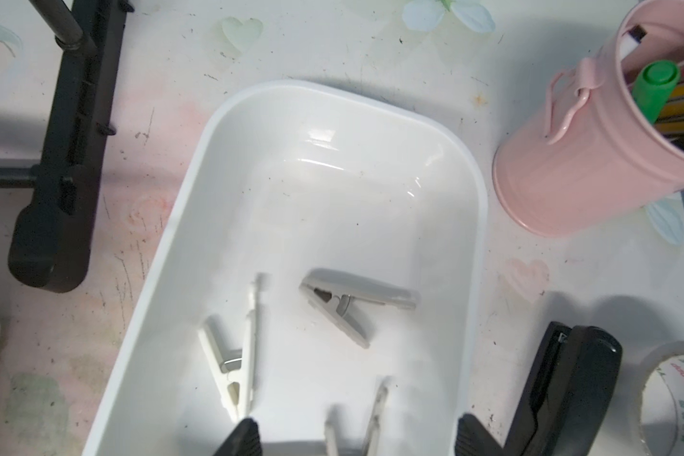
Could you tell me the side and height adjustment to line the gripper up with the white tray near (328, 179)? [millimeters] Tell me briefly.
Approximately 19 mm to the left and 21 mm up.

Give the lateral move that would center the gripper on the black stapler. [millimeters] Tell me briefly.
128 mm to the right, roughly.

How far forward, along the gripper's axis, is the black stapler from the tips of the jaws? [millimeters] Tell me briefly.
74 mm forward.

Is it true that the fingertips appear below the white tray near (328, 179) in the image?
Yes.

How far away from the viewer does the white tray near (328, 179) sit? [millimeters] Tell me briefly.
I'd estimate 241 mm.

